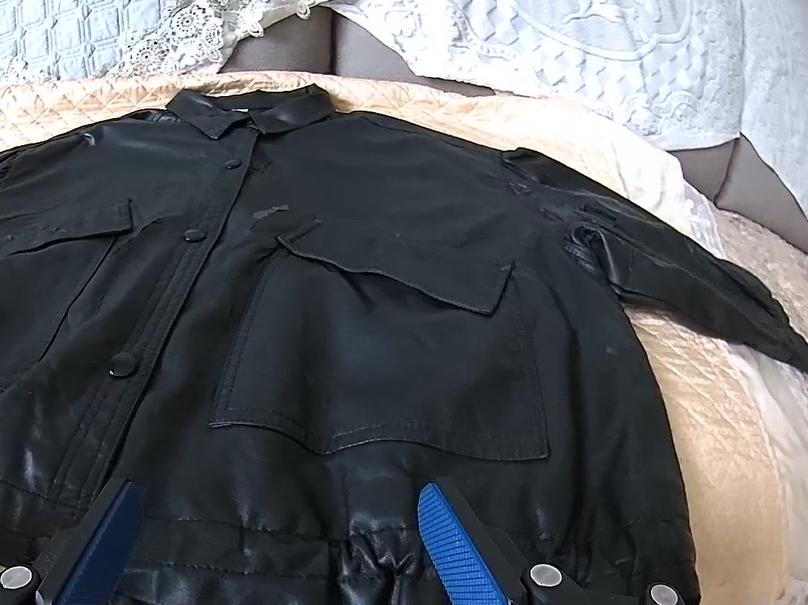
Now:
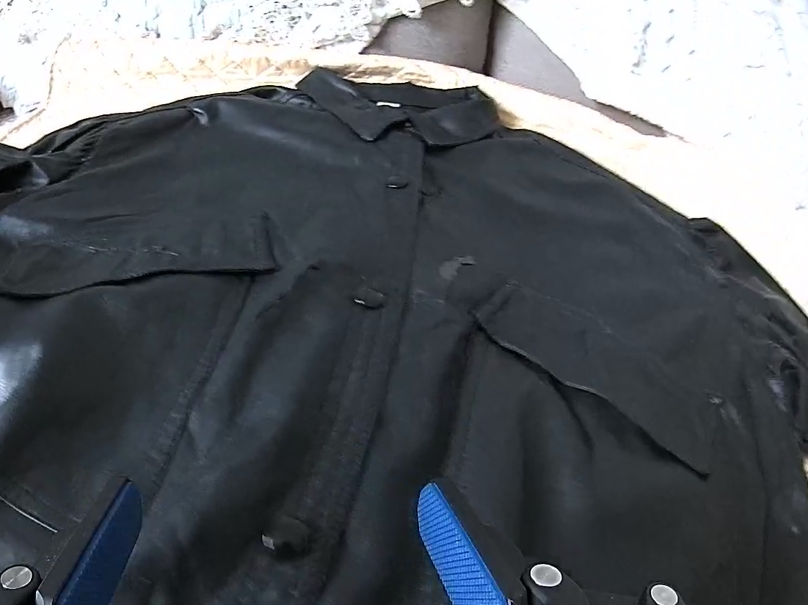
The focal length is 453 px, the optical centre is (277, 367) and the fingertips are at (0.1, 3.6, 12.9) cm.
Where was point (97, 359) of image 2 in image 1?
[10, 293]
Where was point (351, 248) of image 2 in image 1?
[184, 207]
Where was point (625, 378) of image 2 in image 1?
[409, 262]
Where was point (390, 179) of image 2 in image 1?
[227, 162]
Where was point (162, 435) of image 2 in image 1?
[50, 327]
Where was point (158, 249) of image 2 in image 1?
[53, 230]
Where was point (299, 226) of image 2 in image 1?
[152, 201]
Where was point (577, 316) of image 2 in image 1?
[370, 229]
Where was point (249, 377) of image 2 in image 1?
[107, 287]
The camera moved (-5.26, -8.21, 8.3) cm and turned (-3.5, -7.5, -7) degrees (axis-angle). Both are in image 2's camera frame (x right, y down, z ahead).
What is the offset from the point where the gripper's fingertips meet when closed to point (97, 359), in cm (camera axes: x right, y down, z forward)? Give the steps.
Match in image 1: (10, 293)
Lens distortion: too large to triangulate
Depth by eye ≈ 19.5 cm
Right of the camera ≈ -8.2 cm
Down from the camera ≈ -0.4 cm
From the fingertips = (right, down, depth) - fingertips = (-8.2, -0.4, 19.5) - (0.1, 3.6, 12.9) = (-8.3, -4.0, 6.6) cm
Would the fingertips close on that exact spot? no
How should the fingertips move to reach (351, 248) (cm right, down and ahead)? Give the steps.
Match in image 1: (184, 207)
Lens distortion: too large to triangulate
Depth by eye ≈ 25.2 cm
Right of the camera ≈ 4.3 cm
Down from the camera ≈ -6.9 cm
From the fingertips = (right, down, depth) - fingertips = (4.3, -6.9, 25.2) - (0.1, 3.6, 12.9) = (4.2, -10.5, 12.3) cm
Would the fingertips close on that exact spot? no
